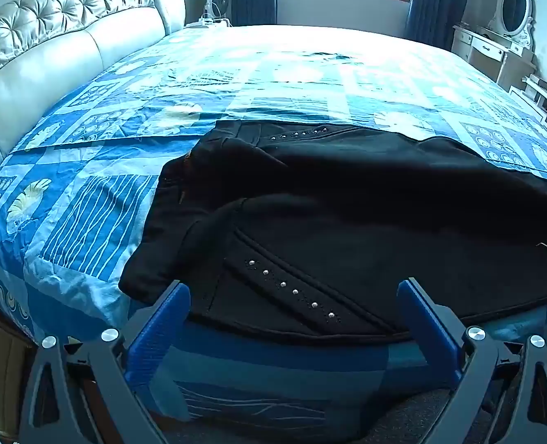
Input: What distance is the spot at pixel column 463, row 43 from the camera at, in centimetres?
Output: 162.0 centimeters
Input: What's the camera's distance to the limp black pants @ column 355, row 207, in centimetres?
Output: 24.4 centimeters
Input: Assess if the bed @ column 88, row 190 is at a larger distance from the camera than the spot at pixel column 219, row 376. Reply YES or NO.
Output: YES
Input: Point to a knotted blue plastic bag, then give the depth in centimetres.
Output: I can't spot any knotted blue plastic bag.
